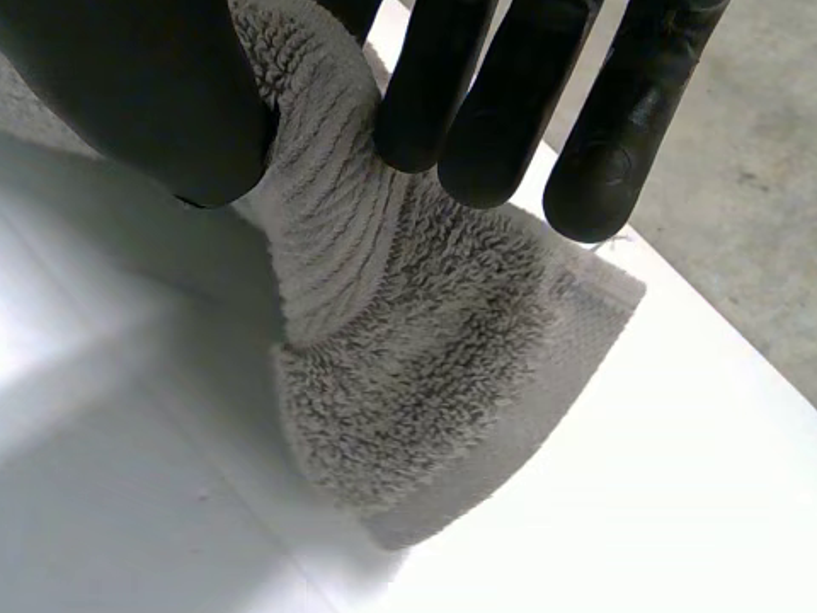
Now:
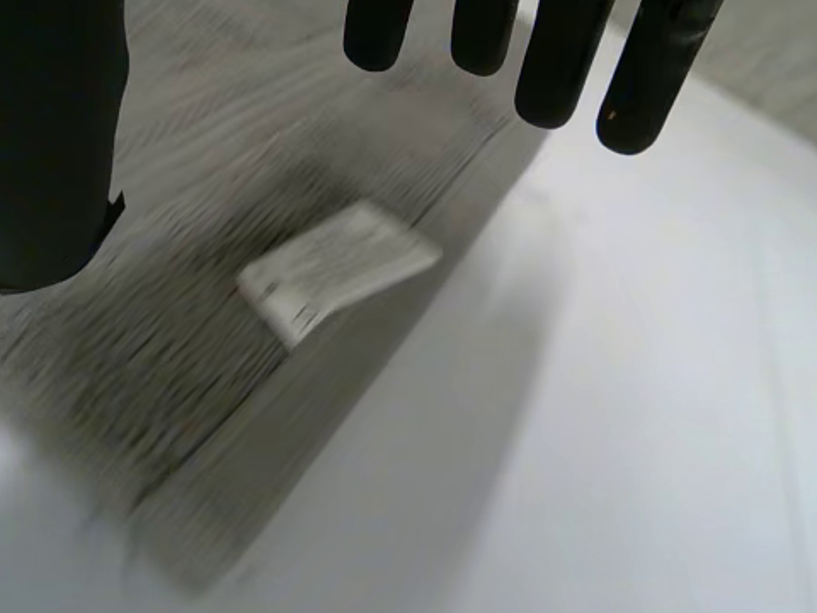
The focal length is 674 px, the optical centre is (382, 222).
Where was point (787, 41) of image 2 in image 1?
[803, 306]
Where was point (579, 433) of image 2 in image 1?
out of view
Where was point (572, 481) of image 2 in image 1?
out of view
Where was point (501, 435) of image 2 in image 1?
out of view
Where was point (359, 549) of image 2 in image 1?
out of view
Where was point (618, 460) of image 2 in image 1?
out of view
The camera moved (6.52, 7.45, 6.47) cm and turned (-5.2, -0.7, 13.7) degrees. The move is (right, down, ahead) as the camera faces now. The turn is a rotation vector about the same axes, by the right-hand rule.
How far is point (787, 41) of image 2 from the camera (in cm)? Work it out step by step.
Match in image 1: (803, 306)
Lens distortion: small
With the camera's turn undone = (803, 306) rotated by (5.2, 0.7, -13.7) degrees = (815, 142)
Disparity in y = 142 - 41 = 101 px
Pixels from centre = 142 - 222 = -80 px
Depth = (focal length × move down - pixels from centre × move ahead) / disparity = (674 × 7.45 - (-80) × 6.47) / 101 = (5021.3 - (-517.6)) / 101 = 5538.9 / 101 = 54.8 cm
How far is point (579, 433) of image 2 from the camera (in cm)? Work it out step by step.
Match in image 1: out of view, so can't triangulate
Estimated depth ≈ 17.9 cm
